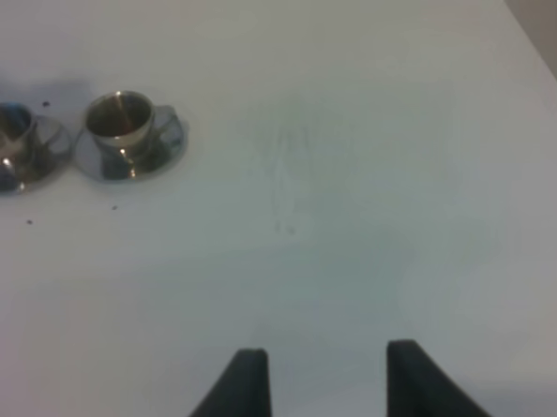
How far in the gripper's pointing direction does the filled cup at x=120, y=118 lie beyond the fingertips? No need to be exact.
39 centimeters
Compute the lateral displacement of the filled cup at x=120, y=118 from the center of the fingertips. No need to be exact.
16 centimeters left
